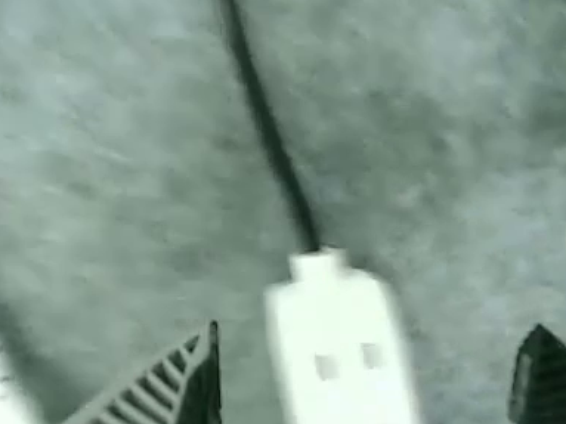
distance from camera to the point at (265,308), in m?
It's roughly 0.169 m from the lens.
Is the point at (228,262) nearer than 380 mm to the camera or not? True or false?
true
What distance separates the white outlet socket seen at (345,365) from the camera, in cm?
Around 17.2 cm.
